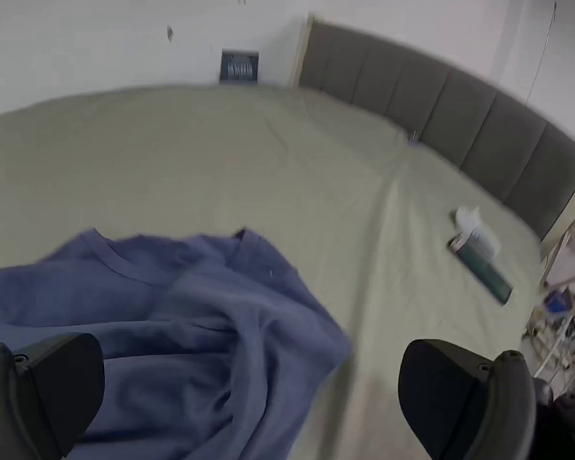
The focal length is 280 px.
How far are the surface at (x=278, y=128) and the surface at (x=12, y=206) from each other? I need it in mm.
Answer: About 569 mm apart.
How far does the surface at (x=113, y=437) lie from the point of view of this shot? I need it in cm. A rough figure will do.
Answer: 12 cm, roughly.
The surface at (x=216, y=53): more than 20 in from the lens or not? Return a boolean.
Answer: True
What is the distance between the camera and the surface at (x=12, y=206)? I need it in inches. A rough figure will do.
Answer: That's 10 in.
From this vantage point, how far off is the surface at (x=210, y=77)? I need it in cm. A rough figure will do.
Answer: Somewhere near 94 cm.
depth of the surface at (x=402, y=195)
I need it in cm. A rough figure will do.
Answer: It's about 54 cm away.
